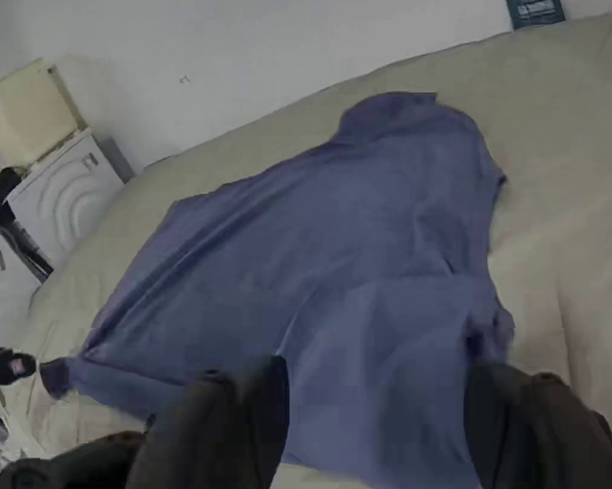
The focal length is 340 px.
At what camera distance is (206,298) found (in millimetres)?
411

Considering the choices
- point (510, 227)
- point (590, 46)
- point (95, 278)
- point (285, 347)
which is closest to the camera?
point (510, 227)

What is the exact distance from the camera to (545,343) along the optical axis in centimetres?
18.1

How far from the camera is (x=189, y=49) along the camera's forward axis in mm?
1146

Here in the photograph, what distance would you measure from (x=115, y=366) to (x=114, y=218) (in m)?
0.826

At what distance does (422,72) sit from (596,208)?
2.111 ft

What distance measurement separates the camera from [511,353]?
0.192 meters

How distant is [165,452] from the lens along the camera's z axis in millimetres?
62

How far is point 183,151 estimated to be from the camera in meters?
1.485

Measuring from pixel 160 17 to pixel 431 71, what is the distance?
107.1 centimetres

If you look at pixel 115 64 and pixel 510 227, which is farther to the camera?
pixel 115 64

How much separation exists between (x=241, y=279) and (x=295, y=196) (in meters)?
0.144

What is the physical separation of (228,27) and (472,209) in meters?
1.141

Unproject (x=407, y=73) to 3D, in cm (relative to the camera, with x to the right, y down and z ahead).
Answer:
(24.7, -43.9, 77.0)

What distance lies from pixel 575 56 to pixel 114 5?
1.624 m

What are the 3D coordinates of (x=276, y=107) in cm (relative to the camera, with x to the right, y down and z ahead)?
(-12.4, -50.4, 120.9)

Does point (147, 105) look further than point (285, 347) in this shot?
Yes

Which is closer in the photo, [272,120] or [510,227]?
[510,227]

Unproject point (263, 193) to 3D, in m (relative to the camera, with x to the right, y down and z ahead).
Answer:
(-0.067, -0.077, 0.526)

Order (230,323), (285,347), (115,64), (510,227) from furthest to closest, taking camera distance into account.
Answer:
(115,64), (230,323), (285,347), (510,227)

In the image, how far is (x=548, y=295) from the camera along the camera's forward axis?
0.662ft

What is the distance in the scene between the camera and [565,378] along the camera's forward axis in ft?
0.518

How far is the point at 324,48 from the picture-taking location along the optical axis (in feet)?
3.300
